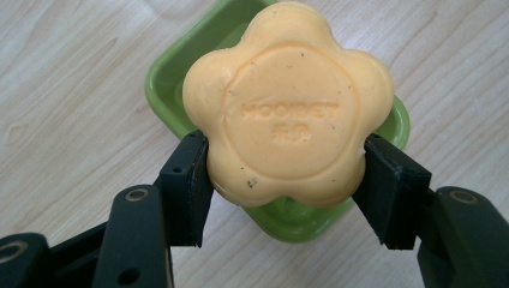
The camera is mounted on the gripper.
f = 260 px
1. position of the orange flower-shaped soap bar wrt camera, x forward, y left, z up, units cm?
[6.3, -0.8, 1.1]
